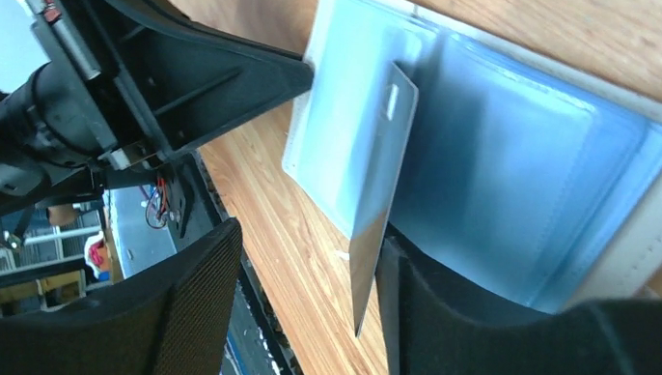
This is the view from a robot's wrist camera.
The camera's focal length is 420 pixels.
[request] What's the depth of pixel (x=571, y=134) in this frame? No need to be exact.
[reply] about 4 inches
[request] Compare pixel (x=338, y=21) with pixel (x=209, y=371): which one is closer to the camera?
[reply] pixel (x=209, y=371)
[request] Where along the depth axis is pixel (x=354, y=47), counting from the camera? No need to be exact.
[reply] about 7 inches
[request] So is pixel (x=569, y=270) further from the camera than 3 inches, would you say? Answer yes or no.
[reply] yes
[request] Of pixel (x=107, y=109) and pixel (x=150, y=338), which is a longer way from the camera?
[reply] pixel (x=107, y=109)
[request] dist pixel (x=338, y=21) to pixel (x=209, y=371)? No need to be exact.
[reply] about 6 inches
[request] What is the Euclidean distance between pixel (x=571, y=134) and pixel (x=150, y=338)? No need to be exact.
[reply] about 4 inches
